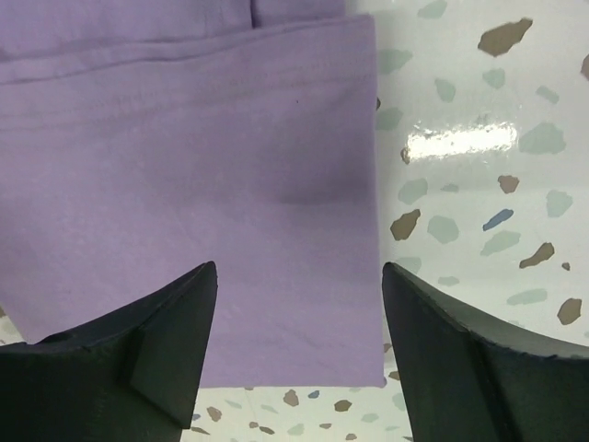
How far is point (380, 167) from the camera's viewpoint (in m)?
0.176

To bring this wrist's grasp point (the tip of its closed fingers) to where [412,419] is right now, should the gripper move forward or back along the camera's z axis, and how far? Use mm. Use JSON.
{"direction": "back", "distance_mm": 38}

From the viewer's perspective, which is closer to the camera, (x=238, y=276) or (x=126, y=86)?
(x=126, y=86)

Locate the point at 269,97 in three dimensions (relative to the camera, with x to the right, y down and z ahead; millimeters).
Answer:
(-15, -59, 164)

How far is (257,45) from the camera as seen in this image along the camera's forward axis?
154mm

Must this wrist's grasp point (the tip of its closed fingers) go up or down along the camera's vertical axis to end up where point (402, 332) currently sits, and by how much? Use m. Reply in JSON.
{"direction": "down", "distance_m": 0.018}

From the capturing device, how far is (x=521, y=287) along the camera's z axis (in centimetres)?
20.4

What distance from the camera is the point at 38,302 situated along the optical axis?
0.252m

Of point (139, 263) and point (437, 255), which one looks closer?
point (437, 255)

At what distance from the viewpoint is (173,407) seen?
0.331 feet

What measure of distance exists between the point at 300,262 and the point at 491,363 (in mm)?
150

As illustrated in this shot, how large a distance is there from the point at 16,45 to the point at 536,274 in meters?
0.284

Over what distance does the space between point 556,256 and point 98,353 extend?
214mm

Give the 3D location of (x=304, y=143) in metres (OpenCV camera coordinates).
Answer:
(0.001, -0.040, 0.174)

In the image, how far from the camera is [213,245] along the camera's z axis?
0.690ft

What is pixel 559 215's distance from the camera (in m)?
0.179

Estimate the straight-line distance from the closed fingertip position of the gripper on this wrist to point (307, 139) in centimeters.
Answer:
6.4

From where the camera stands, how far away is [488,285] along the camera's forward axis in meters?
0.205

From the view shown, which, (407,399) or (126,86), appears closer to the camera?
(407,399)

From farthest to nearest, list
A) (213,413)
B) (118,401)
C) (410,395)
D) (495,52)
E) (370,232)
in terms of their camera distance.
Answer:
(213,413), (370,232), (495,52), (410,395), (118,401)

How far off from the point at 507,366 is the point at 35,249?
0.860 feet

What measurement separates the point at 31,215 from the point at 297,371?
7.82 inches

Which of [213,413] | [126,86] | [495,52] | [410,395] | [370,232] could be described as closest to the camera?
[410,395]

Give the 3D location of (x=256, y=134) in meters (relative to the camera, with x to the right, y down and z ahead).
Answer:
(-0.022, -0.044, 0.174)

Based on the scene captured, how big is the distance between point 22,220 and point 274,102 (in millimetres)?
172

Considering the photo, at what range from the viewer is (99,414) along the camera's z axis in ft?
0.217

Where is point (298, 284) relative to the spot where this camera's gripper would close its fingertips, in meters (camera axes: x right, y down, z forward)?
(-0.001, 0.017, 0.070)
